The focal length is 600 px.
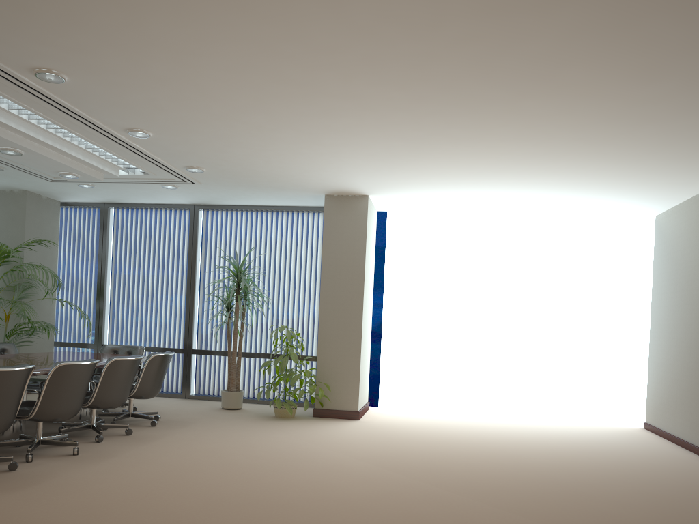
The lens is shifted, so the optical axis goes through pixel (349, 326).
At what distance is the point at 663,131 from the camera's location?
5068 mm

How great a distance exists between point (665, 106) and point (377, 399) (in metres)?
31.3

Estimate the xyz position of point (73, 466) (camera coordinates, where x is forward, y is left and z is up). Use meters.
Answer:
(5.02, 2.30, -1.17)

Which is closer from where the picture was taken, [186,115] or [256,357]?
[186,115]

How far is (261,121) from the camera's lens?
17.4 feet

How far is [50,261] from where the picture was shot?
9.52m

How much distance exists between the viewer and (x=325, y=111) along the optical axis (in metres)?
4.98

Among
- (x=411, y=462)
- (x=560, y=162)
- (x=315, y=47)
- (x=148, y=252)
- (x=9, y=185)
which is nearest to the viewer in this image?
(x=315, y=47)

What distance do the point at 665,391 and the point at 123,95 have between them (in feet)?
23.8

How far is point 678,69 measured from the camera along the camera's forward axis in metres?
3.90

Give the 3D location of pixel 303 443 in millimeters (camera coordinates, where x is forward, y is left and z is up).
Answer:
(6387, 489, -1251)

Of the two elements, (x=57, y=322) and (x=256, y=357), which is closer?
(x=256, y=357)

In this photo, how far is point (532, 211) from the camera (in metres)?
8.71

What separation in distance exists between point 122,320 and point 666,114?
8102 mm

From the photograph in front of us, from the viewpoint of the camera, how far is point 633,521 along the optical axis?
4.23 metres

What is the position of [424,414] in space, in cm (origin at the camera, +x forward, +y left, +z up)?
(896, -111, -132)

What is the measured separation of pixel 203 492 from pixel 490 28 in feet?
11.9

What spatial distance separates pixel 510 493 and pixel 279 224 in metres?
5.85

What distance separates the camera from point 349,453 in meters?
6.02

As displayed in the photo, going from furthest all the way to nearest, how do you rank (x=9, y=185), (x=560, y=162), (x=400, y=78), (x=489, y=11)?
(x=9, y=185) > (x=560, y=162) > (x=400, y=78) > (x=489, y=11)

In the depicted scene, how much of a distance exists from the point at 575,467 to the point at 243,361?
207 inches

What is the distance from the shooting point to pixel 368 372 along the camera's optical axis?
907 centimetres

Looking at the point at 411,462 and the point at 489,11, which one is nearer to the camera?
the point at 489,11
